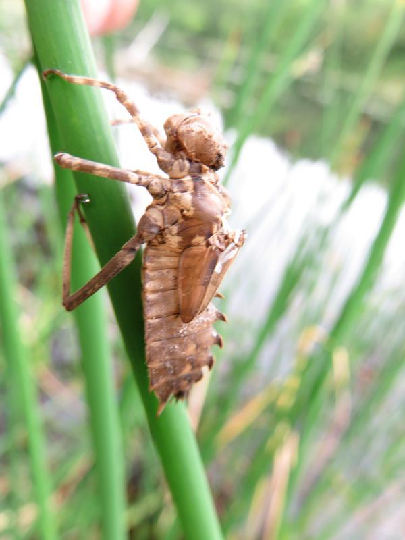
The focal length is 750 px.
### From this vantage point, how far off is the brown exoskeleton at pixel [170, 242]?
~6 cm.

